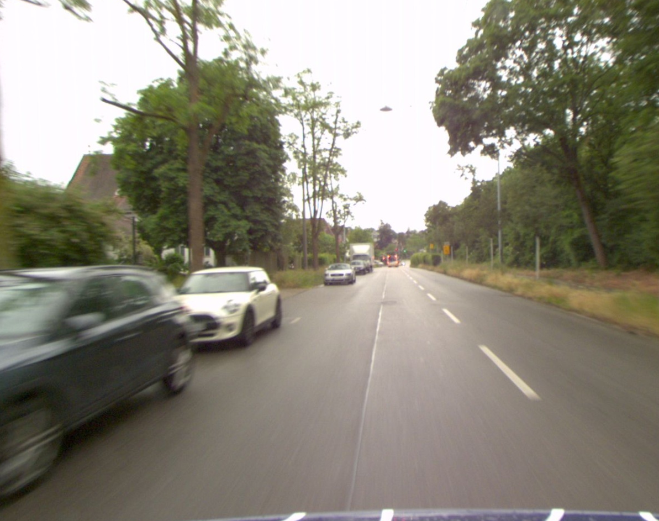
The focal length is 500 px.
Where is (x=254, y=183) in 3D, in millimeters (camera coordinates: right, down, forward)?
(-4430, -4867, 32489)

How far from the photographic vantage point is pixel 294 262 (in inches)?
1892

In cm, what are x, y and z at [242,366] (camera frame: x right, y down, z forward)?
(-132, 168, 828)

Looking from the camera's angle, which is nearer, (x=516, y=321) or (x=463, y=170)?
(x=516, y=321)

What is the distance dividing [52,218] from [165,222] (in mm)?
16335

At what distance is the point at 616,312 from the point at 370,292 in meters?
13.3

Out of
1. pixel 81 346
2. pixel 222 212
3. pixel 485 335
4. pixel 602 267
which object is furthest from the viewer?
pixel 222 212

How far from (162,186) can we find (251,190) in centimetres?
590

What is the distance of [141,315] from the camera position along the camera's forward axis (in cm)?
576

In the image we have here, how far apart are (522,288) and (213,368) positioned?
13.6 metres

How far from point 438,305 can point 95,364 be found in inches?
479

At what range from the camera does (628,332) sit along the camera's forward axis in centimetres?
972

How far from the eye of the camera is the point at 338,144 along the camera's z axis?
3761cm

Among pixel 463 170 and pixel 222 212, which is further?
pixel 463 170

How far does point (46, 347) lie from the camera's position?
404 cm

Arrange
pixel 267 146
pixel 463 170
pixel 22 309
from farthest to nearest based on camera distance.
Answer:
1. pixel 463 170
2. pixel 267 146
3. pixel 22 309

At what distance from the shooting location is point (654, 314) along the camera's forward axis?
8898 millimetres

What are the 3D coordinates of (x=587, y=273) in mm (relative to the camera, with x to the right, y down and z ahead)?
(13062, 651, 23865)

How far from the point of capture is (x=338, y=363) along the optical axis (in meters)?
7.87

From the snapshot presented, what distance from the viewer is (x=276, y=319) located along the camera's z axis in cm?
1165

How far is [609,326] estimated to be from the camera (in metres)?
10.5

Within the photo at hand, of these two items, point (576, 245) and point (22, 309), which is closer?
point (22, 309)

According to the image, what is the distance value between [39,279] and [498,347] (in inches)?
475
